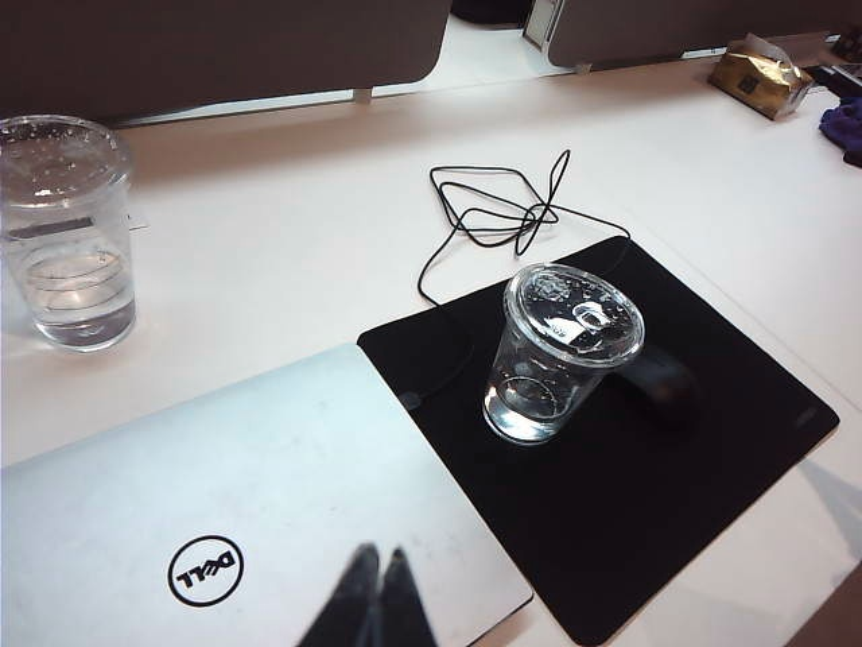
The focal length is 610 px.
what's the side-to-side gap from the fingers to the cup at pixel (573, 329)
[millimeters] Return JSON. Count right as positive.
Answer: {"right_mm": 91}
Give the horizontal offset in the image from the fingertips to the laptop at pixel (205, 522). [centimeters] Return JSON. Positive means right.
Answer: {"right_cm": -13.5}
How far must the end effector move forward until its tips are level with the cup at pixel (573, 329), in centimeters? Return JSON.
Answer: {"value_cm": 27.9}
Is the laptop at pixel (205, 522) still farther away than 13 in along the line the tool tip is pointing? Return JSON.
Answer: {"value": false}
